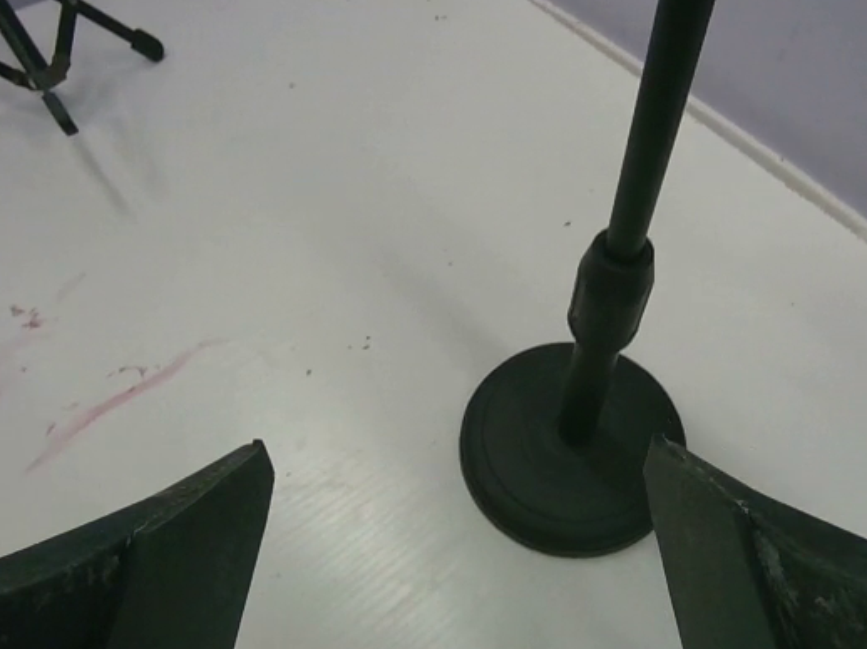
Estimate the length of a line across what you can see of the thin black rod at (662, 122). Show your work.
Actual span: about 1.1 cm
Edges: (634, 115), (678, 126)
Span in pixels = sqrt((678 - 634)^2 + (126 - 115)^2) = 45 px
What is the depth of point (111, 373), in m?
0.35
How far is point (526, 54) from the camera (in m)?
0.49
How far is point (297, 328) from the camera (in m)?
0.36
